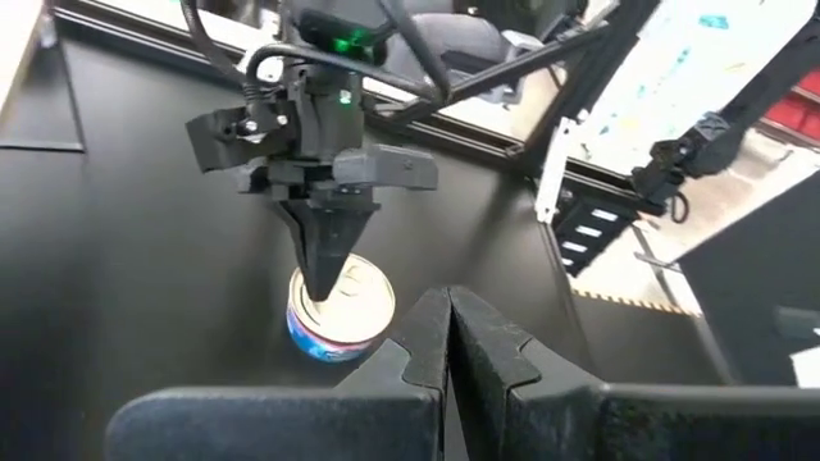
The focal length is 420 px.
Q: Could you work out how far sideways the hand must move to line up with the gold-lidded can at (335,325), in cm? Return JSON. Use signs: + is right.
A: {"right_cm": -6.8}
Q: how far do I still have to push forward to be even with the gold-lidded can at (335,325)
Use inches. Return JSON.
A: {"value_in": 6.6}
